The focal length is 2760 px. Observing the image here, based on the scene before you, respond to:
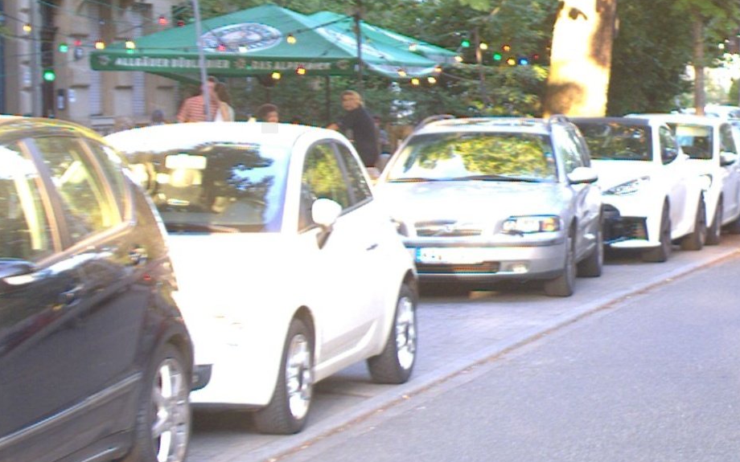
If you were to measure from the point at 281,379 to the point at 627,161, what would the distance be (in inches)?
576

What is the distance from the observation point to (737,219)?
31.8 meters

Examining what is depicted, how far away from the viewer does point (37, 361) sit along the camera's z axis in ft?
32.6

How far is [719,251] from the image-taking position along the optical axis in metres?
27.6

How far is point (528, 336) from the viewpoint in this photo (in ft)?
59.0

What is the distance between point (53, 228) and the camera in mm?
10442

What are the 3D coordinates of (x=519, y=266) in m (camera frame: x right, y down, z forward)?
(1.18, 0.28, 21.72)

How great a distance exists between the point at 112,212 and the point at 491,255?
35.8ft

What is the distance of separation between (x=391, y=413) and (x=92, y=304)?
3.54 meters

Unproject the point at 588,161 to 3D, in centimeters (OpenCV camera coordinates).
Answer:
(184, -58, 2310)

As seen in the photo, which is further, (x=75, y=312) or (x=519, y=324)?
(x=519, y=324)

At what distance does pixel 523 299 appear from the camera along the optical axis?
2107 cm

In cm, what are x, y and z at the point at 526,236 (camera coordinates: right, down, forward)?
(122, 4, 2156)

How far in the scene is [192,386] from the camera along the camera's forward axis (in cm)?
1170

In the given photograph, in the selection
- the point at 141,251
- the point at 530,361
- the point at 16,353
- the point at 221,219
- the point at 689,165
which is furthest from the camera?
the point at 689,165

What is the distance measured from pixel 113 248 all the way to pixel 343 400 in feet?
12.4

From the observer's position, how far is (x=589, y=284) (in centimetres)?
2226

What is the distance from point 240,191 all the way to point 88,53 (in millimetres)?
31624

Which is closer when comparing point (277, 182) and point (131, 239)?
point (131, 239)

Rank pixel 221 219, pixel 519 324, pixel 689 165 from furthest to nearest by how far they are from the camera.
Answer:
1. pixel 689 165
2. pixel 519 324
3. pixel 221 219

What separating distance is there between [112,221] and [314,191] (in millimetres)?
2908

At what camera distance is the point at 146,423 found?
11200 mm

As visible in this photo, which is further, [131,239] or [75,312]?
[131,239]
